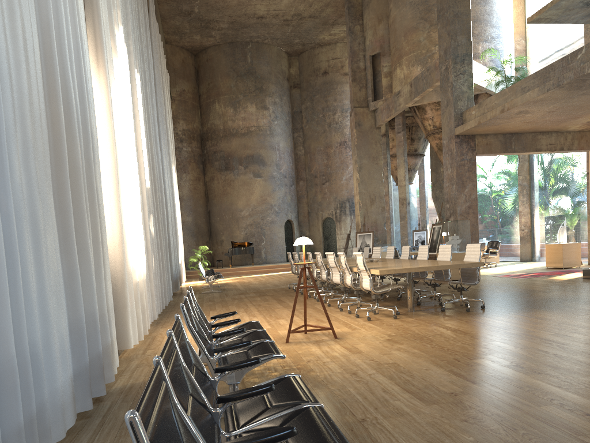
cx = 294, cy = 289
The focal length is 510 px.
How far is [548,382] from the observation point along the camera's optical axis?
3901mm

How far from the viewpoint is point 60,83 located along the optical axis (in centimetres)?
353

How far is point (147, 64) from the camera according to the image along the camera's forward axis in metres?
11.3

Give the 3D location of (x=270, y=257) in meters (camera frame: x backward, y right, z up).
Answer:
(-26.57, -1.28, 1.70)

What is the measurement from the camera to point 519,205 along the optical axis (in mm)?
19000

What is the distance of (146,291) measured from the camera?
751cm

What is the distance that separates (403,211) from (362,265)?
515 inches

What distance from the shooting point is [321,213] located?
27773mm

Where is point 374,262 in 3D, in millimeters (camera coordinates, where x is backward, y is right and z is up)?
(-9881, 1546, 544)

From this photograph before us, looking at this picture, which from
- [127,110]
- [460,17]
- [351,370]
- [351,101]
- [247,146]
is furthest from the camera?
[247,146]

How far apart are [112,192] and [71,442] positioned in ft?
11.2

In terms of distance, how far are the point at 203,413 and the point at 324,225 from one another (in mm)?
26250

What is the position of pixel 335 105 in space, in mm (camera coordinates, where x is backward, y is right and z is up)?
(-26757, 2116, 9723)

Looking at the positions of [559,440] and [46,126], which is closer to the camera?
[559,440]

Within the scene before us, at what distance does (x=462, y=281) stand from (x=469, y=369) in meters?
3.97

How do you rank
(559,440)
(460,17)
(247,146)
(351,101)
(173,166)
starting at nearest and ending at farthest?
(559,440), (460,17), (173,166), (351,101), (247,146)

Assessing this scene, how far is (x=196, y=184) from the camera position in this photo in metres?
26.5

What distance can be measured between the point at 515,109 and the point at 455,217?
340 centimetres

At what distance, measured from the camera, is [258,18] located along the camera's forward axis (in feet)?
75.4

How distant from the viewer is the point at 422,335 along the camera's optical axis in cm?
609

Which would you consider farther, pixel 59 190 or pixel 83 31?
pixel 83 31

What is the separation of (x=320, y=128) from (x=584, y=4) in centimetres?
1677
